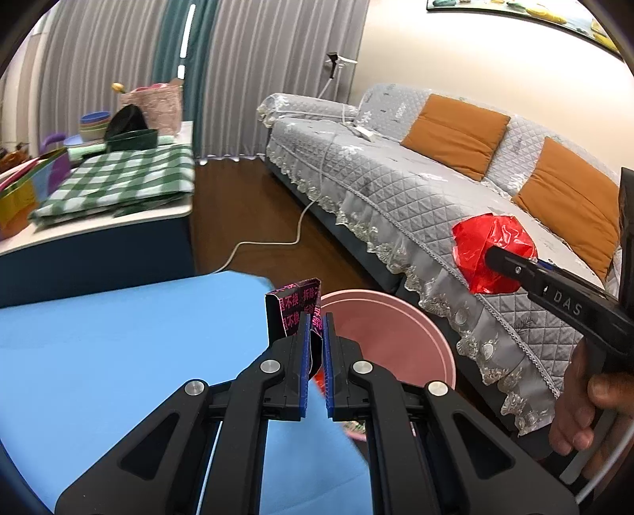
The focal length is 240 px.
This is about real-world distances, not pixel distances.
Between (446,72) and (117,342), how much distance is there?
182.3cm

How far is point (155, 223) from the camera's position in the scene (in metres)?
0.24

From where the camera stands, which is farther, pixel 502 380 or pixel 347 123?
pixel 347 123

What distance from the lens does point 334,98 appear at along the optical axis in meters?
1.85

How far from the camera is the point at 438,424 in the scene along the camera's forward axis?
4.7cm

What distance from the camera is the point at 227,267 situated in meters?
0.79

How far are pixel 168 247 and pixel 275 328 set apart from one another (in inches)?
8.89

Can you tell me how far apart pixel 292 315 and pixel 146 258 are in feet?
0.80

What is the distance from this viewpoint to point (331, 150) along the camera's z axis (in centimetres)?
88.2

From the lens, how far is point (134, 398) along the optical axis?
159 mm

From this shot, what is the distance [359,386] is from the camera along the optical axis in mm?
68

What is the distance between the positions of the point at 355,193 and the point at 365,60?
6.015 ft

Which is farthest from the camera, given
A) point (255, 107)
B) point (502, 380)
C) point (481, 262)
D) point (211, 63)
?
point (255, 107)

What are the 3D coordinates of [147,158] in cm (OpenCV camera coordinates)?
(-32.1, -19.0, 35.3)

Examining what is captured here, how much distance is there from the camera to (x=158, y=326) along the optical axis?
0.765 feet

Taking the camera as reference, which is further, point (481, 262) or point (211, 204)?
point (211, 204)

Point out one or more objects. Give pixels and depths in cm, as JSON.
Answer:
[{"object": "blue table", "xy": [118, 349], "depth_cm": 19.2}, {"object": "black-and-pink carton", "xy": [295, 311], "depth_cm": 13.0}]

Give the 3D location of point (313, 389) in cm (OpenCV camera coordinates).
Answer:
(-0.4, 13.1, 21.9)
